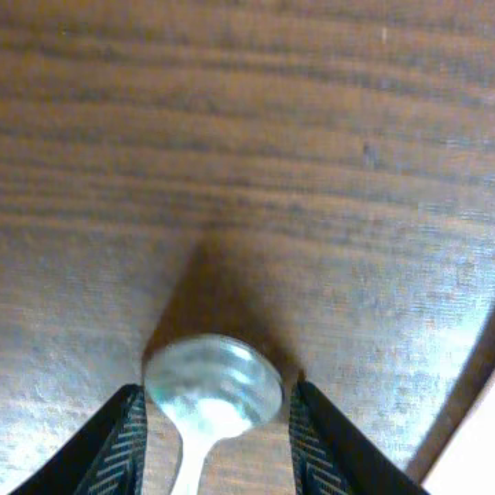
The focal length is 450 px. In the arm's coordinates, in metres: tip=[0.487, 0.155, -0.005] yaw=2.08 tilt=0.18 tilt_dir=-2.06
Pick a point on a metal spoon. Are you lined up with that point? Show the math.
Metal spoon: at (212, 382)
Going straight down, the gripper lands at: (217, 401)
Error right in the picture ≈ -0.001 m
Error up in the picture ≈ 0.005 m
Picture right, in the arm's axes = (cos(yaw), sin(yaw)) = (cos(2.08), sin(2.08)) = (-0.487, 0.873)
Picture up, in the arm's axes = (-sin(yaw), cos(yaw)) = (-0.873, -0.487)
Move = error right × picture right + error up × picture up = -0.001 × (-0.487, 0.873) + 0.005 × (-0.873, -0.487) = (-0.004, -0.003) m
New position = tip + move = (0.487, 0.155) + (-0.004, -0.003) = (0.483, 0.152) m
Length of the move = √((-0.004)² + (-0.003)²) = 0.005 m
Lined up (within 0.02 m)? 0.005 < 0.02, so yes
